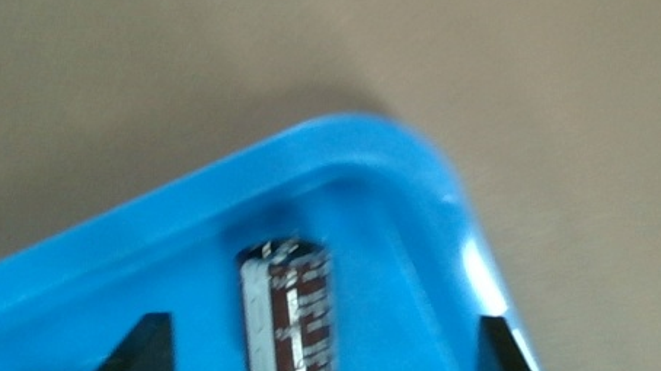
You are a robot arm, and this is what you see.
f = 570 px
How far is it from the fingertips to the dark electrolytic capacitor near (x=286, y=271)? Report lengths in centimetres.

Roughly 2.8 cm.

